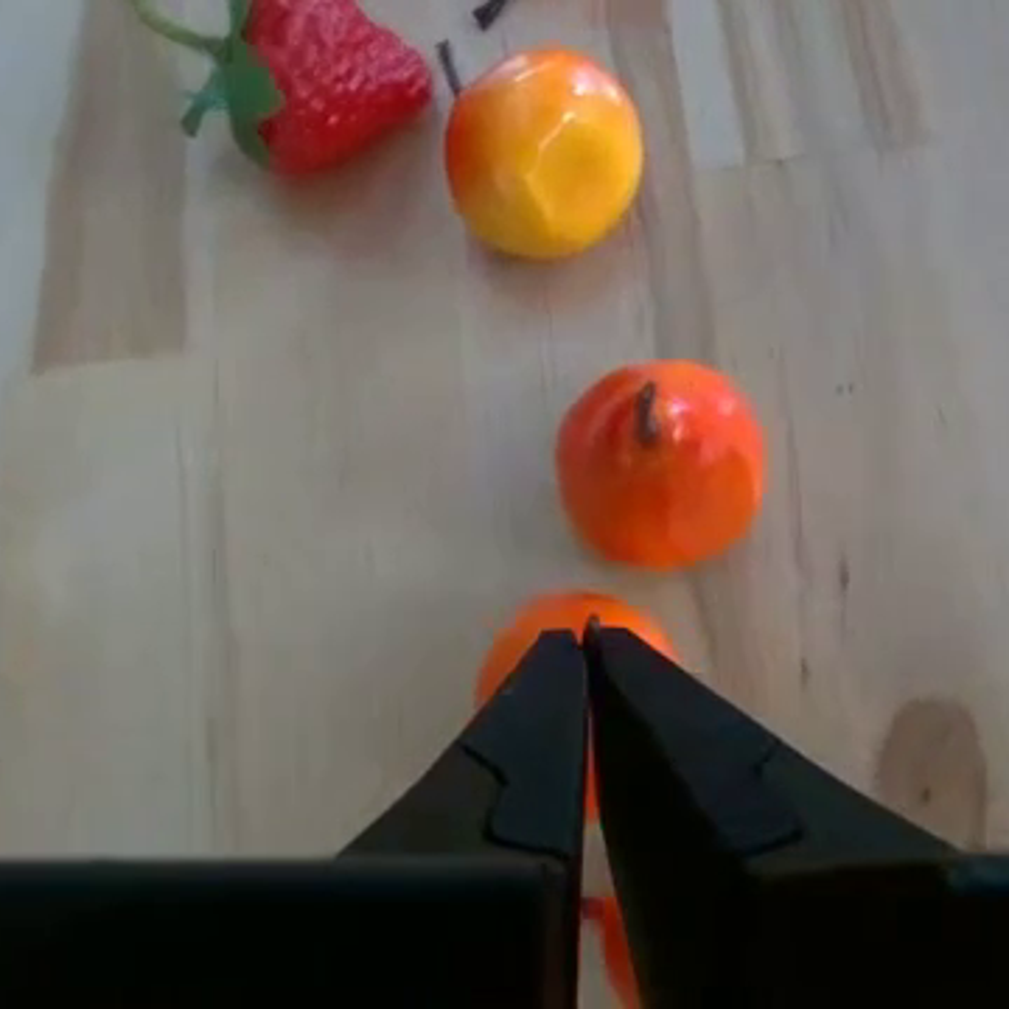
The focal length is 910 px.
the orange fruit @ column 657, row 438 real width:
31 millimetres
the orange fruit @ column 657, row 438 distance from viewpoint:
123 millimetres
